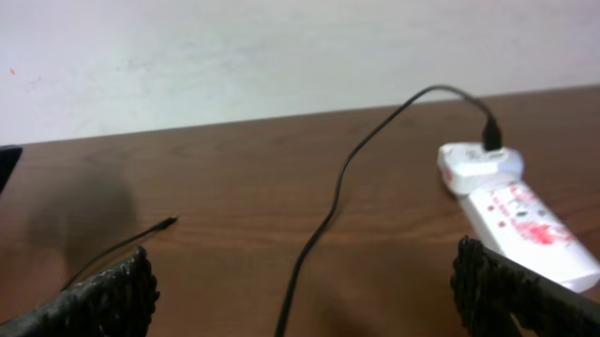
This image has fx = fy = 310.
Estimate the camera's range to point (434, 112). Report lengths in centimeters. The camera is 54.1 cm from point (434, 112).
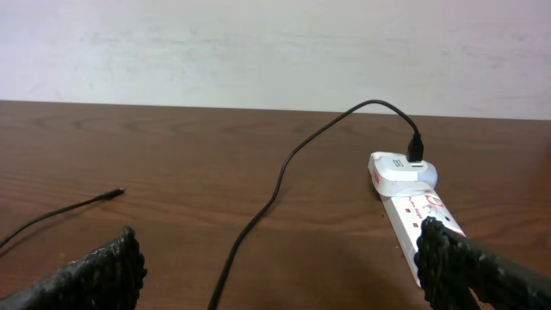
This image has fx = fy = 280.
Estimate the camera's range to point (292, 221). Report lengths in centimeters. The camera is 33.5 cm from point (292, 221).
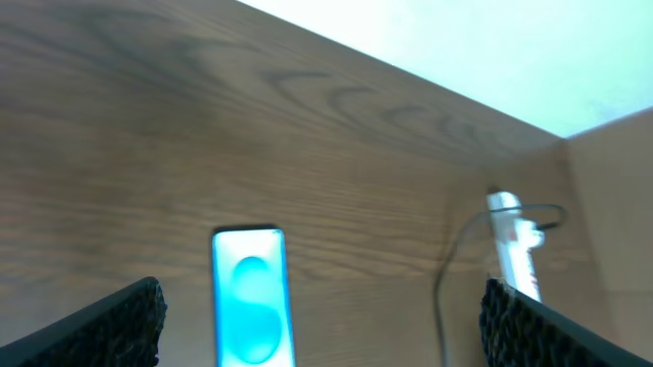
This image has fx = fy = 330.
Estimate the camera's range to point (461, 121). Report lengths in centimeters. The camera is 65.3 cm from point (461, 121).
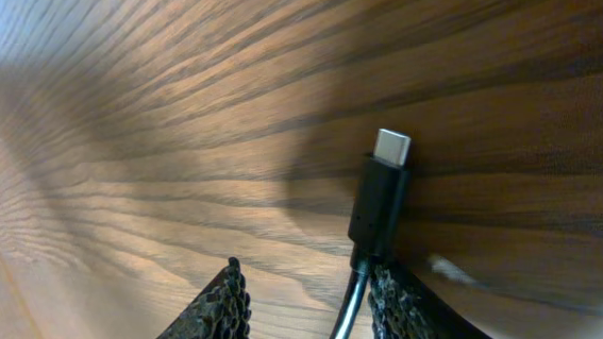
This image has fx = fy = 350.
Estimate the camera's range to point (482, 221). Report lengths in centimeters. The camera is 7.5 cm from point (482, 221).
